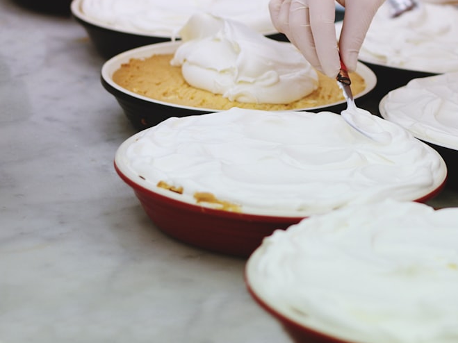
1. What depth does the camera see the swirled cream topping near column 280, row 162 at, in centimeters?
91.4 cm
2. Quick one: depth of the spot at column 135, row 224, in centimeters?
93.7 cm
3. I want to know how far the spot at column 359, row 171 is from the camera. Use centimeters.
91.4 cm
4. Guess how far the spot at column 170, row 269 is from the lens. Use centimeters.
88.1 cm
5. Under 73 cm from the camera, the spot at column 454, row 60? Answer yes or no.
no
